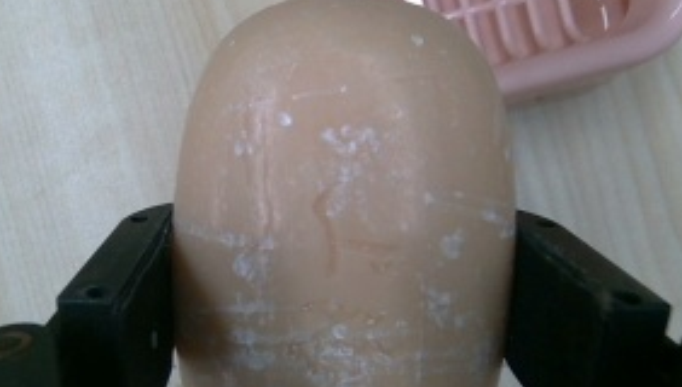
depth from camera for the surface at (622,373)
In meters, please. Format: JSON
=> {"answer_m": 0.07}
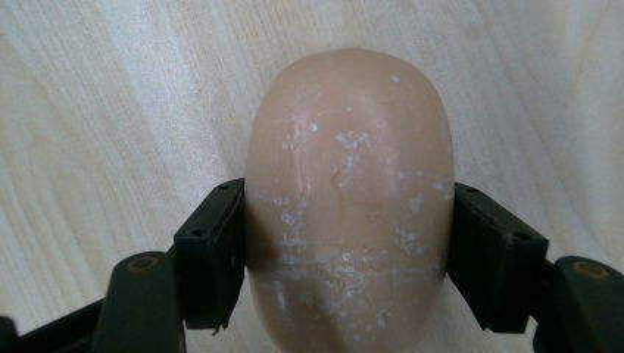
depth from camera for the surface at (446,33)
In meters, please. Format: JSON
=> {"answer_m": 0.10}
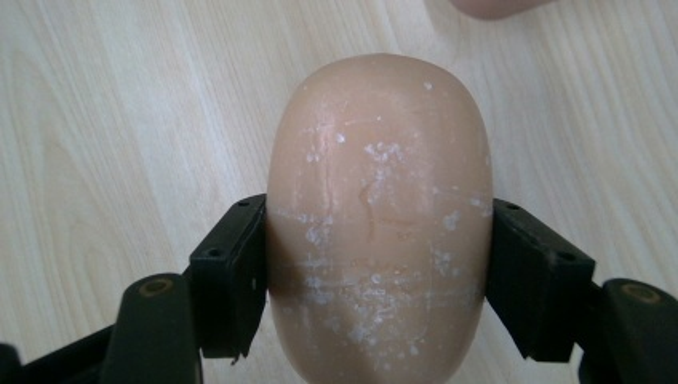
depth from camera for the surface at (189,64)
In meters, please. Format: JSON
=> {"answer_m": 0.15}
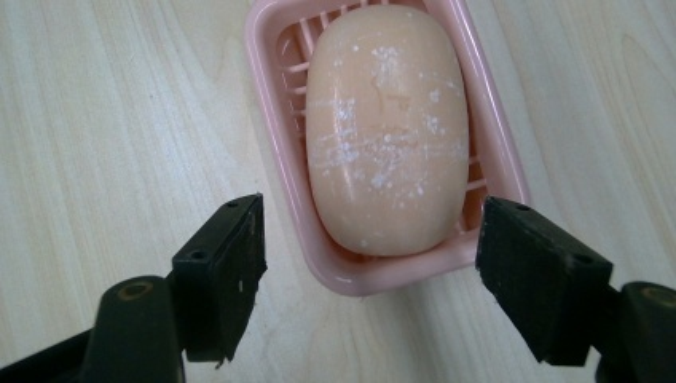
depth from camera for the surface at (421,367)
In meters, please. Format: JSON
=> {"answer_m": 0.15}
